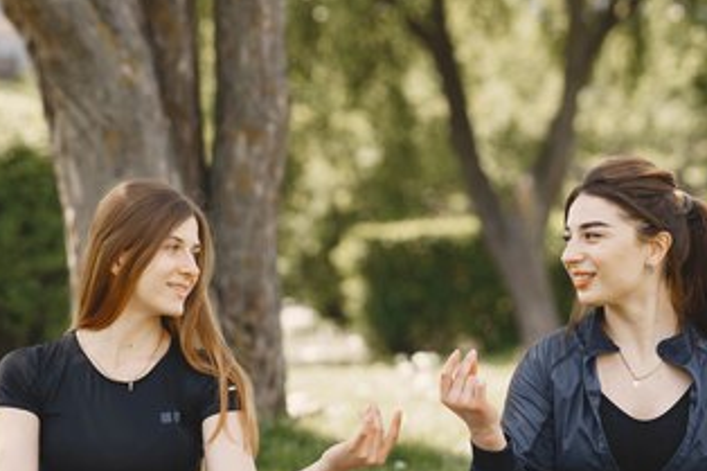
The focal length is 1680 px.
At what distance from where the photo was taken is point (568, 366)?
4.62 m

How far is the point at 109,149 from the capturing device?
8.35 m

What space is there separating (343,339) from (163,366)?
67.4ft

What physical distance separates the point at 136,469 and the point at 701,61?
48.8 feet

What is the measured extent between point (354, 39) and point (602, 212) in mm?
14261

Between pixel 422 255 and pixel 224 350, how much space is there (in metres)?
15.2

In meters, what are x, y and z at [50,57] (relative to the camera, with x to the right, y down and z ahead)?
(-1.46, -0.86, 8.22)

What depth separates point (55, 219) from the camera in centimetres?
1510

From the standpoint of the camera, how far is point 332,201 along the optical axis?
82.4 ft

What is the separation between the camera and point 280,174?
915cm

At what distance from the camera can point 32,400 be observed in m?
4.52

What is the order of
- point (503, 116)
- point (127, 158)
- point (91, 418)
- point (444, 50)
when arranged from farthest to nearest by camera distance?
point (503, 116)
point (444, 50)
point (127, 158)
point (91, 418)

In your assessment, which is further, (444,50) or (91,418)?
(444,50)

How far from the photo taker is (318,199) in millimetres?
24937

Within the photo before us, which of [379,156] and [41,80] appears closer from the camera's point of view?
[41,80]

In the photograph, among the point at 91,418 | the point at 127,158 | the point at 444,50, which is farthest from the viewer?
the point at 444,50

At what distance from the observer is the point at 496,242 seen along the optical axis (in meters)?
18.5

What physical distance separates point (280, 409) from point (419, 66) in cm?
1188

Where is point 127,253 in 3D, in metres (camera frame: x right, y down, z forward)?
(-0.61, 0.05, 4.57)

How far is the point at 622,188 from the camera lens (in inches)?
180

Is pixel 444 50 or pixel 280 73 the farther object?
pixel 444 50

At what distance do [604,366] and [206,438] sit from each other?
1121 millimetres

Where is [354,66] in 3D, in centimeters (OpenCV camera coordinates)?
(1, -190, 1910)
